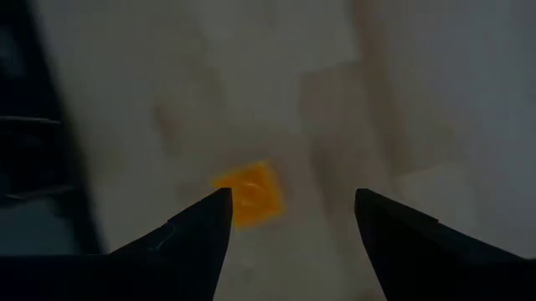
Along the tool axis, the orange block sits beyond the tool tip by 4.1 cm.
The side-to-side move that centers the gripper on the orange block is 2.4 cm to the left.
